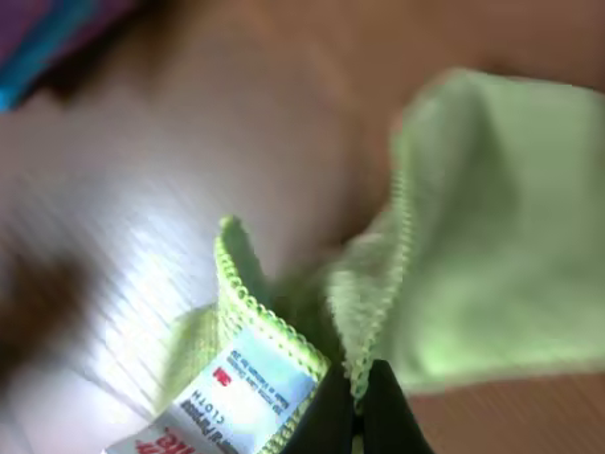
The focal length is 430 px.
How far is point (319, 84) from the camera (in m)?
0.213
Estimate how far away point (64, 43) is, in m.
0.186
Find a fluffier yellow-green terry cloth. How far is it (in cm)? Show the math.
Pixel: (547, 260)
Edge pixels: (441, 80), (476, 380)
Size in the image = √((476 − 441)² + (380 − 80)²) = 302 px
Real size ≈ 15.7 cm
Depth = focal length × real size ÷ size in the image = 430 × 15.7 ÷ 302 = 22.4 cm
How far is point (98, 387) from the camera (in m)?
0.229
